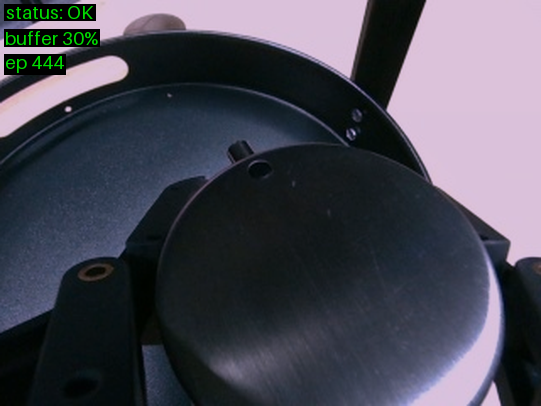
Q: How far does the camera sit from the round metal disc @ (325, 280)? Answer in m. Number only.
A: 0.069
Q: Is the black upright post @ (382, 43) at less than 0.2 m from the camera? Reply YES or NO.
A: YES
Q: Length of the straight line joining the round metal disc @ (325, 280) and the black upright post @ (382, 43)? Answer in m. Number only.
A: 0.131
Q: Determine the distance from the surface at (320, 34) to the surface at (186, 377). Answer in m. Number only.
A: 0.276
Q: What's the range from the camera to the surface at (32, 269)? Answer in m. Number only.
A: 0.183
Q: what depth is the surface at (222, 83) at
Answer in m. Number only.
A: 0.244
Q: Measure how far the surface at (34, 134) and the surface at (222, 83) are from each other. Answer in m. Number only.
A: 0.121
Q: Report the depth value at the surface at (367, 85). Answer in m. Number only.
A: 0.183
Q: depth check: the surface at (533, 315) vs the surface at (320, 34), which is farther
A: surface at (320, 34)
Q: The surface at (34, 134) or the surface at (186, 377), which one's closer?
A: surface at (186, 377)
